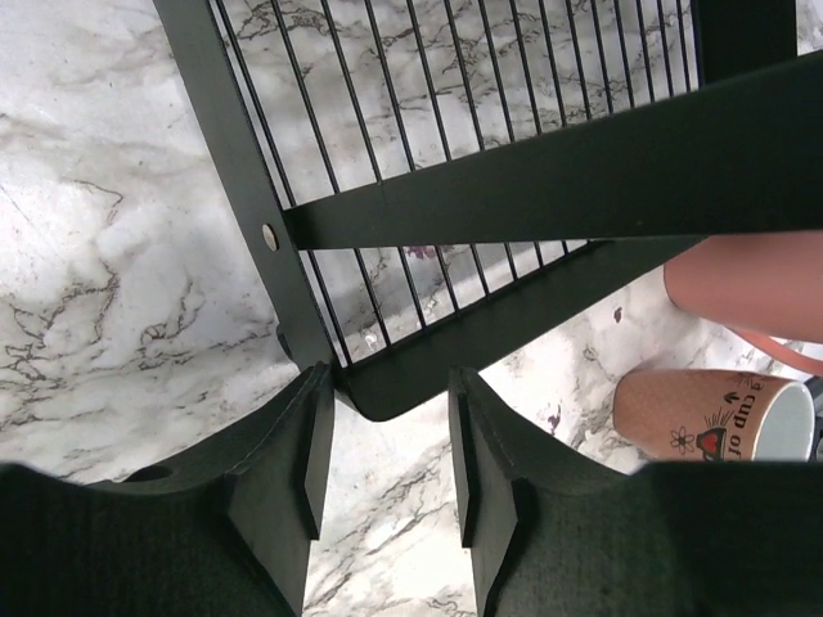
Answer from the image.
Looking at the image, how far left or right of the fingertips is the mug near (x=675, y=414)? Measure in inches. right by 5.9
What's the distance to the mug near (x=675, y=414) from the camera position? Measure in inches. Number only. 10.9
